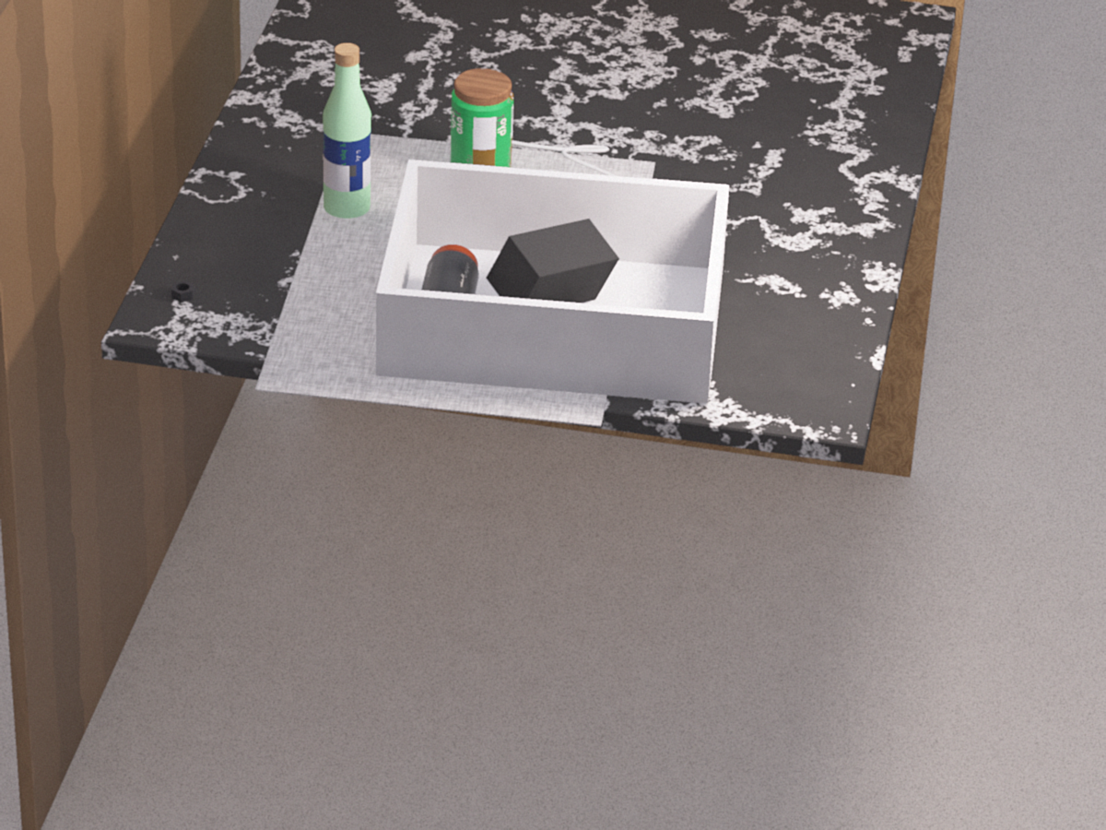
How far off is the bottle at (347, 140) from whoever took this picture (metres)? 4.58
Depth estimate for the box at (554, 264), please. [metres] 4.41
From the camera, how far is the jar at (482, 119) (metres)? 4.65
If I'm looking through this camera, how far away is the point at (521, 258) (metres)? 4.40
